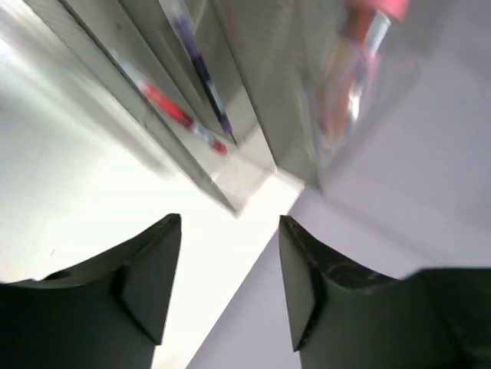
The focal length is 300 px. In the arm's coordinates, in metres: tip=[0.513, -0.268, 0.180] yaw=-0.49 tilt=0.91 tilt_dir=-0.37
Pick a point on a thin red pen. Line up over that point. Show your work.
Thin red pen: at (180, 117)
Spot straight below the gripper: (61, 114)
Gap right in the image ≈ 0.051 m
Gap up in the image ≈ -0.001 m
Image right, in the arm's axes = (cos(yaw), sin(yaw)) = (cos(-0.49), sin(-0.49)) = (0.882, -0.471)
Image up, in the arm's axes = (-sin(yaw), cos(yaw)) = (0.471, 0.882)
Move = gap right · image right + gap up · image up = 0.051 · (0.882, -0.471) + (-0.001) · (0.471, 0.882) = (0.045, -0.025) m
Target = tip + move = (0.513, -0.268) + (0.045, -0.025) = (0.558, -0.293) m
Distance to move = √(0.045² + (-0.025)²) = 0.051 m
Lined up before moving (within 0.02 m)? 0.051 ≥ 0.02, so no
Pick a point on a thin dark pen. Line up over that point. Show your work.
Thin dark pen: at (201, 73)
Spot straight below the gripper: (61, 114)
Gap right in the image ≈ 0.075 m
Gap up in the image ≈ 0.024 m
Image right, in the arm's axes = (cos(yaw), sin(yaw)) = (cos(-0.49), sin(-0.49)) = (0.882, -0.471)
Image up, in the arm's axes = (-sin(yaw), cos(yaw)) = (0.471, 0.882)
Move = gap right · image right + gap up · image up = 0.075 · (0.882, -0.471) + 0.024 · (0.471, 0.882) = (0.077, -0.014) m
Target = tip + move = (0.513, -0.268) + (0.077, -0.014) = (0.590, -0.282) m
Distance to move = √(0.077² + (-0.014)²) = 0.078 m
Lined up before moving (within 0.02 m)? 0.078 ≥ 0.02, so no
